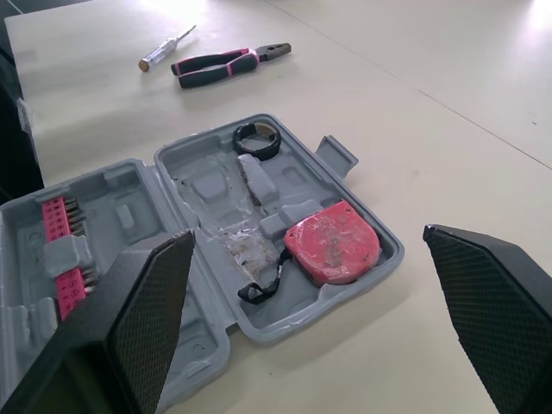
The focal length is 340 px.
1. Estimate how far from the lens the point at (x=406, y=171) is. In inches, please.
12.2 inches
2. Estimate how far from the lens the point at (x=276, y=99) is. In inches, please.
15.5 inches
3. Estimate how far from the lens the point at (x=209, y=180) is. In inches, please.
11.6 inches
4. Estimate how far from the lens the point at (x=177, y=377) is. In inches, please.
7.0 inches
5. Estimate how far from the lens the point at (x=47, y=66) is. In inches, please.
18.0 inches
